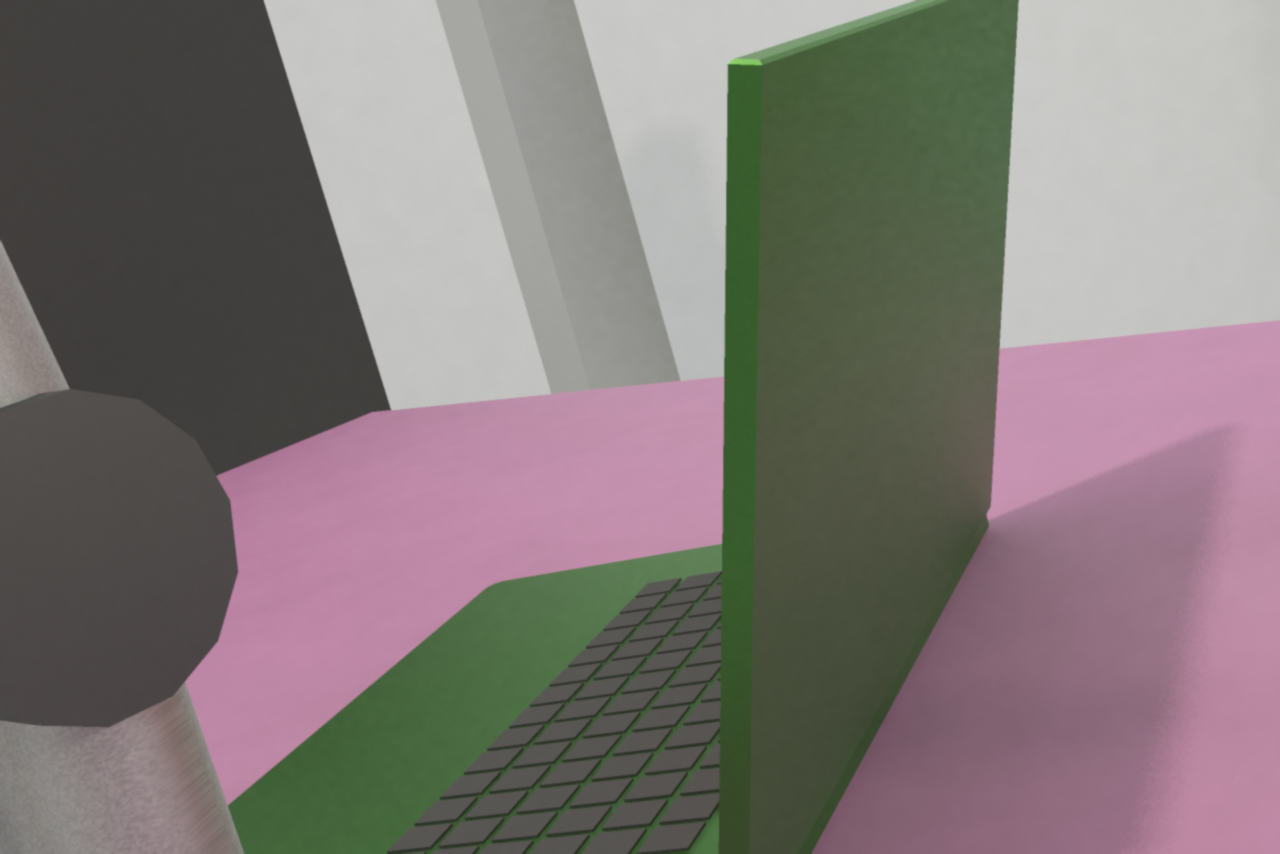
Prompt: Calculate the distance from the laptop near (808, 513) to point (879, 290). Reply in plain English.
Response: Somewhere around 88 mm.

Prompt: I want to know how far point (1158, 336) is from point (355, 749). Reply in plain English.
Response: It's about 568 mm.

Prompt: Checking: how far is point (433, 848) from point (1222, 22)? Reply in plain English.
Response: The distance is about 2901 mm.

